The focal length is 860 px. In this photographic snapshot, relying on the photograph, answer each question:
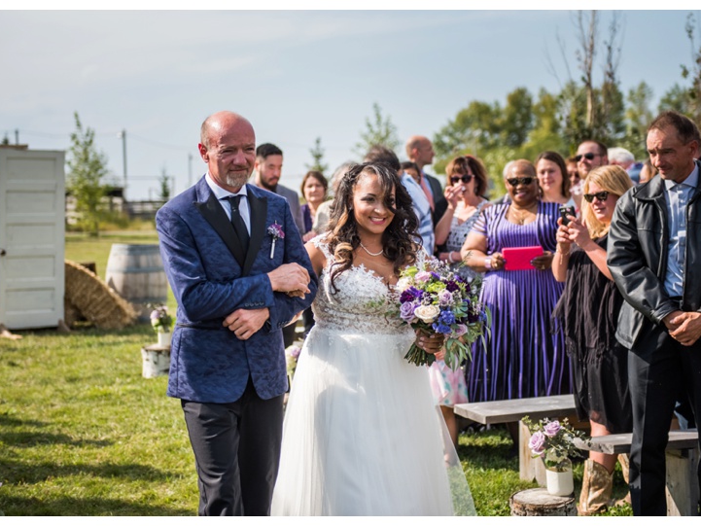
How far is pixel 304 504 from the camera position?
168 inches

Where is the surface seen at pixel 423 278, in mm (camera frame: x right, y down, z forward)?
(360, 77, 4258)

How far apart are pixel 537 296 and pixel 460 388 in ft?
2.99

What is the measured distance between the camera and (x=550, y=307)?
21.3 feet

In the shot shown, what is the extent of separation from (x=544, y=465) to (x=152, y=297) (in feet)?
32.5

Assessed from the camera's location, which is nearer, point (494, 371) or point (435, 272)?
point (435, 272)

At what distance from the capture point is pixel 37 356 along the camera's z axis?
10768mm

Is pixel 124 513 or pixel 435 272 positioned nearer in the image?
pixel 435 272

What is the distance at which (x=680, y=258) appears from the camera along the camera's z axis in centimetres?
443

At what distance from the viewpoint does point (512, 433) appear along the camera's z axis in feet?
22.1

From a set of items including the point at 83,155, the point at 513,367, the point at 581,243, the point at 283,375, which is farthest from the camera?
the point at 83,155

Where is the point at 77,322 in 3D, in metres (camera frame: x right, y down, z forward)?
(-4.35, 0.94, 13.72)

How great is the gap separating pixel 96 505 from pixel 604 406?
3.26m

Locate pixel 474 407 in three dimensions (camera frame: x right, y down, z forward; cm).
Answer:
(84, 98, 582)

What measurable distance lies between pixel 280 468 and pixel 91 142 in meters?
34.6

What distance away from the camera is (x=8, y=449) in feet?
21.9

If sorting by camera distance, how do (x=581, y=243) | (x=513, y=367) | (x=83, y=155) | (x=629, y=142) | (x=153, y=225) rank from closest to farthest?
(x=581, y=243) < (x=513, y=367) < (x=629, y=142) < (x=83, y=155) < (x=153, y=225)

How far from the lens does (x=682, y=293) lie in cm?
441

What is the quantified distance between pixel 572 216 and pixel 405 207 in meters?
1.14

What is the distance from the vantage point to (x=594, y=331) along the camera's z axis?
5.39 meters

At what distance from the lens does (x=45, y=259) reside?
1264 cm

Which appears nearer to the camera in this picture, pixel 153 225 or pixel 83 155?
pixel 83 155

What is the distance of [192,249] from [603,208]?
8.96 feet
